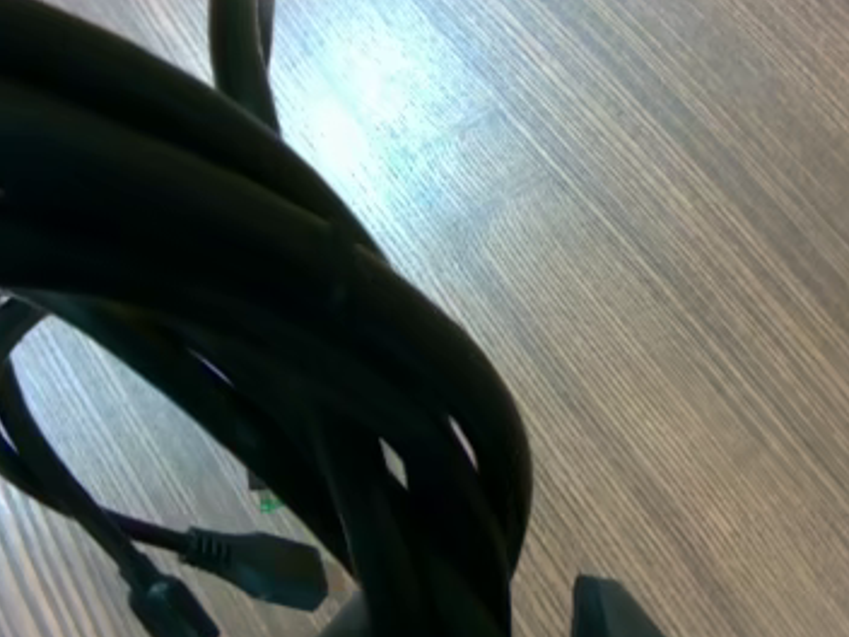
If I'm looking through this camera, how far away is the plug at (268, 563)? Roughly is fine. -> about 0.25 meters
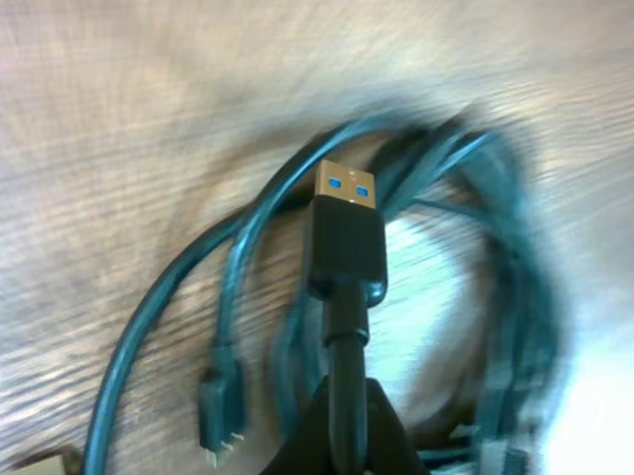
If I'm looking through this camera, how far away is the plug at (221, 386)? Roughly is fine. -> about 0.12 meters
